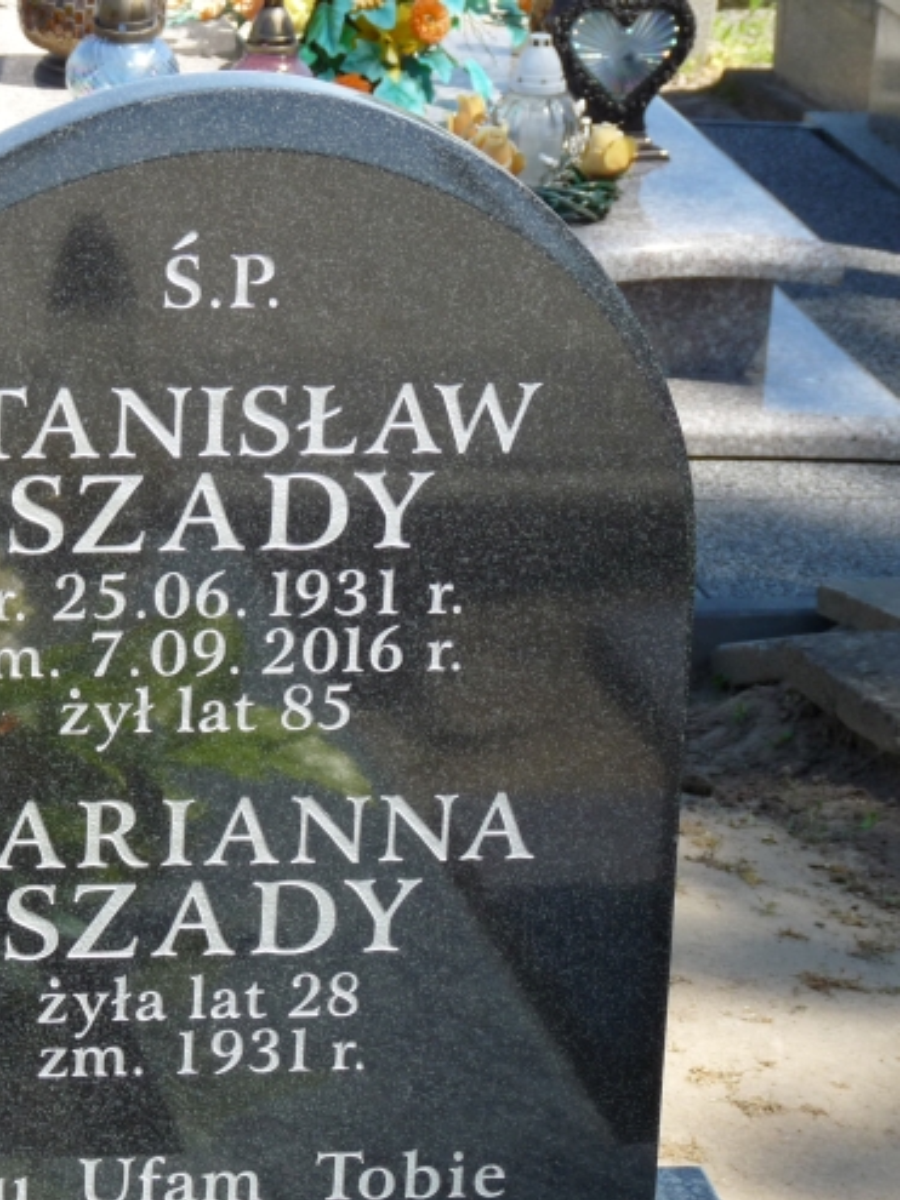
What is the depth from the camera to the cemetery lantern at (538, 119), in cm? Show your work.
Edges: (520, 48), (560, 171)
Actual size parallel to the image plane ≈ 13.2 cm
Size in pixels = sqrt((560 - 520)^2 + (171 - 48)^2) = 129 px
Focal length ≈ 5650 px
Distance = focal length * actual size / size in pixels = 5650 * 13.2 / 129 = 578.1 cm
